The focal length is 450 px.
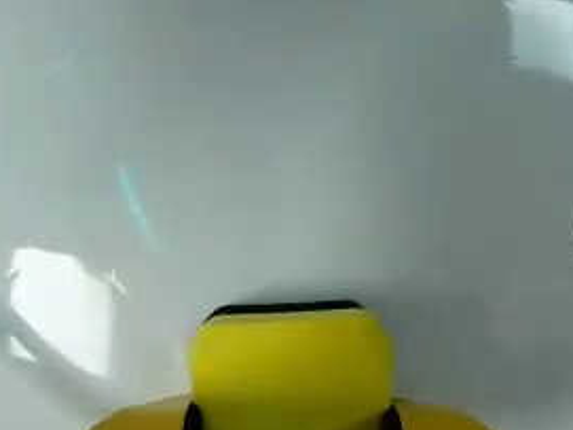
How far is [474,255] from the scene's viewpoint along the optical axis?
13.1cm

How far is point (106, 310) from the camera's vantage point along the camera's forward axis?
0.12 meters

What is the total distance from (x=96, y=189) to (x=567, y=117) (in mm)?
162

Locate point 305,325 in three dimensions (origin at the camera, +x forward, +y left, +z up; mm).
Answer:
(102, -4, -26)

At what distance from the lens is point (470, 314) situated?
0.13m

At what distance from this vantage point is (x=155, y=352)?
125 mm

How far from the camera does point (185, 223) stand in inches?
5.03

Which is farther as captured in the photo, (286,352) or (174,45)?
(174,45)

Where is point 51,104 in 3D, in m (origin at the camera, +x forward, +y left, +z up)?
(0.128, 0.077, 0.036)

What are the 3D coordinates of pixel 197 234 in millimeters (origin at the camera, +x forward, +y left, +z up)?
(128, 26, -6)

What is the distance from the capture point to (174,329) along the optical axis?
126 mm

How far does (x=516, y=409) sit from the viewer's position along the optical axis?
0.421ft

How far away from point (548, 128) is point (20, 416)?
0.21 meters

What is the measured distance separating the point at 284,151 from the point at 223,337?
0.06 metres

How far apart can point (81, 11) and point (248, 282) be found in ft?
0.35

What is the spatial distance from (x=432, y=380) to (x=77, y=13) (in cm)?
16.9

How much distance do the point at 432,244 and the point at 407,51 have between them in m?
0.06

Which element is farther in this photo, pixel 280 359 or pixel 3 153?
pixel 3 153

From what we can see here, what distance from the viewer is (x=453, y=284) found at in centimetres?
13.0

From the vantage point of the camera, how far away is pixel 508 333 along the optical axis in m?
0.13

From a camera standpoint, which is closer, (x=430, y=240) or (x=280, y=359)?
(x=280, y=359)
